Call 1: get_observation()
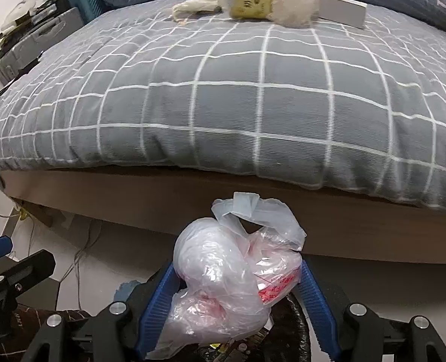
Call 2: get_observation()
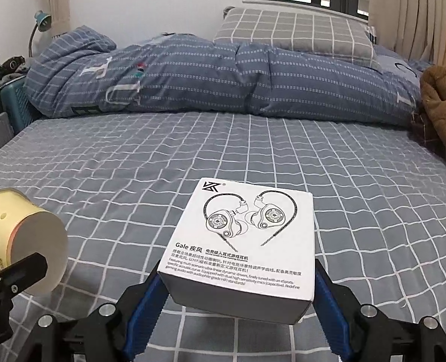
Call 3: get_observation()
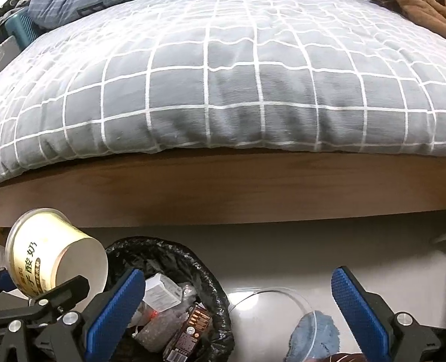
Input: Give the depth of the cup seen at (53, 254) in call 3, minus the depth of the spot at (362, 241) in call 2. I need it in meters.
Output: -0.123 meters.
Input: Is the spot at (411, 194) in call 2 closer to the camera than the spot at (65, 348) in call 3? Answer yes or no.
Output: No.
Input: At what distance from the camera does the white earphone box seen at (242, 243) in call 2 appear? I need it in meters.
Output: 0.105 meters.
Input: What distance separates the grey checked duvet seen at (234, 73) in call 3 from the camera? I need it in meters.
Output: 0.179 meters.
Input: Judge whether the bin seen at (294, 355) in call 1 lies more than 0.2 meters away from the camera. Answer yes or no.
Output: Yes.
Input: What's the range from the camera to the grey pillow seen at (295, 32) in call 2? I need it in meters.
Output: 0.707 meters.
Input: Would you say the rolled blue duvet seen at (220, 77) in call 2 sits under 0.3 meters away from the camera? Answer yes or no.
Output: No.
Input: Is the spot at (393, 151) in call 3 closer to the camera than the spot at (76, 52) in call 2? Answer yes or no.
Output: Yes.
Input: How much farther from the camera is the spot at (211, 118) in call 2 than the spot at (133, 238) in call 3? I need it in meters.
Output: 0.282 meters.
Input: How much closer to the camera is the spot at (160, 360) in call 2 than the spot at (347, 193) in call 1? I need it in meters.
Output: 0.050 meters.
